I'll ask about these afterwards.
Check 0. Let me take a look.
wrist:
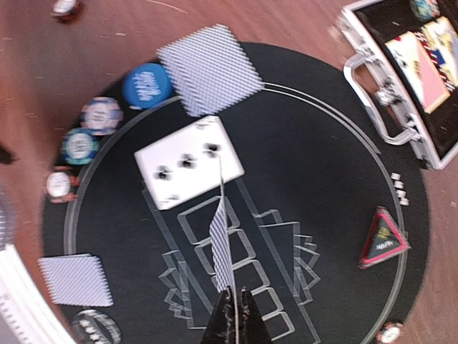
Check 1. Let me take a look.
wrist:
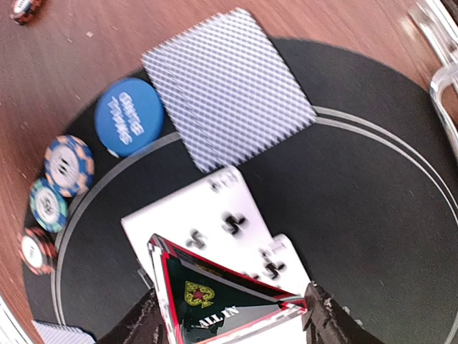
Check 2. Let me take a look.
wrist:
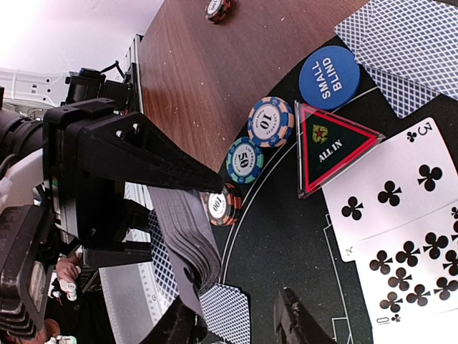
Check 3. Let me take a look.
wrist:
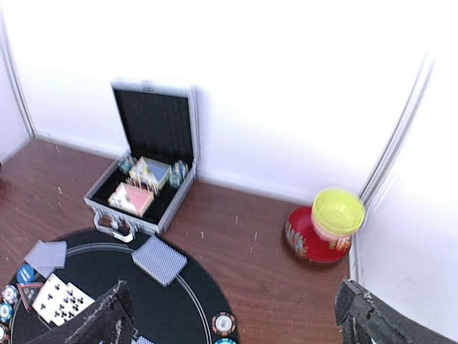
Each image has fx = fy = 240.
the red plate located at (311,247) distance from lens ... 49 centimetres
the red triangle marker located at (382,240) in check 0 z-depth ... 22 centimetres
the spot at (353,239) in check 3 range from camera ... 52 centimetres
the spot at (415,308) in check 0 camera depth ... 23 centimetres
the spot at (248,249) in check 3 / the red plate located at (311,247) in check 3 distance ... 14 centimetres
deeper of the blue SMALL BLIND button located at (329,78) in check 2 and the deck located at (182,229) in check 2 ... The blue SMALL BLIND button
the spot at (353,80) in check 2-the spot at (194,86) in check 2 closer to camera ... The spot at (353,80) in check 2
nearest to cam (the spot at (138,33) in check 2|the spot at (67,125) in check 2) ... The spot at (67,125) in check 2
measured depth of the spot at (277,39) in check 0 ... 23 centimetres
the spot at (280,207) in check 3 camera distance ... 58 centimetres
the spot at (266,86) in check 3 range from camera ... 46 centimetres
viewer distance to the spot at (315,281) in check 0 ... 23 centimetres
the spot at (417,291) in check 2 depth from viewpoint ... 10 centimetres
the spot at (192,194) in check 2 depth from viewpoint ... 12 centimetres
